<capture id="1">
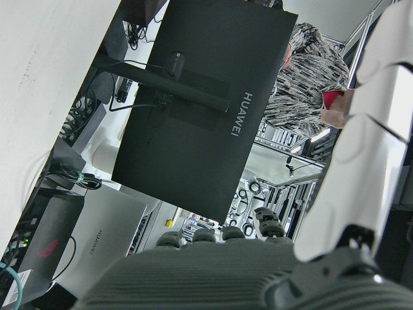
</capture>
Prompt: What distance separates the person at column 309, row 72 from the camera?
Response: 138.3 centimeters.

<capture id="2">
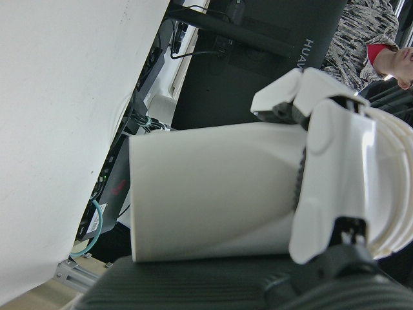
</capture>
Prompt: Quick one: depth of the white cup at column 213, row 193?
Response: 10.2 centimeters.

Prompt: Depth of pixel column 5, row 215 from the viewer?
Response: 36.4 centimeters.

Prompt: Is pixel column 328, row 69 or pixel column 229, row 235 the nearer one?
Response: Pixel column 229, row 235.

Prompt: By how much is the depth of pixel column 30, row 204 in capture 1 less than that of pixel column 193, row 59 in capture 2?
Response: 26.9 centimeters.

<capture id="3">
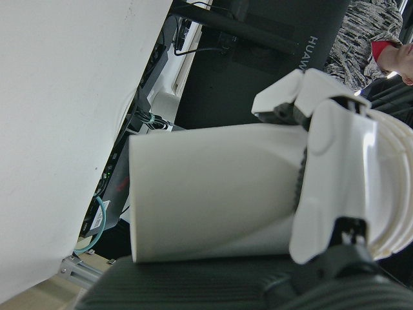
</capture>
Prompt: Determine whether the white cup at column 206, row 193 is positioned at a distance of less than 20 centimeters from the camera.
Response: Yep.

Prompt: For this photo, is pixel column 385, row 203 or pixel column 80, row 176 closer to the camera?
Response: Pixel column 385, row 203.

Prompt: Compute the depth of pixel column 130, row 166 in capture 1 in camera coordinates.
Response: 76.2 centimeters.

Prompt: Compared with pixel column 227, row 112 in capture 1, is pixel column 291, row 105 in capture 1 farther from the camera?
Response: Yep.

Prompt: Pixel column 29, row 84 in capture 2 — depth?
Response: 32.1 centimeters.

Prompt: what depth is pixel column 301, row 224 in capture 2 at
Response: 9.0 centimeters.

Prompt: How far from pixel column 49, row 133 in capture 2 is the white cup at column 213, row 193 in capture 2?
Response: 35.2 centimeters.

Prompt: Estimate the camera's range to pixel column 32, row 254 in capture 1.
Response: 64.2 centimeters.

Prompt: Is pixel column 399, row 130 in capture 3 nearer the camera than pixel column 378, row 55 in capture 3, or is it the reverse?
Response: Pixel column 399, row 130 in capture 3.

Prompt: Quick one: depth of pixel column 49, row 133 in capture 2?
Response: 38.4 centimeters.

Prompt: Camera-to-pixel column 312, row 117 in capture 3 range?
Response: 9.8 centimeters.

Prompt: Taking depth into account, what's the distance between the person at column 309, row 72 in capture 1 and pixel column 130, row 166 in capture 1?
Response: 100.5 centimeters.

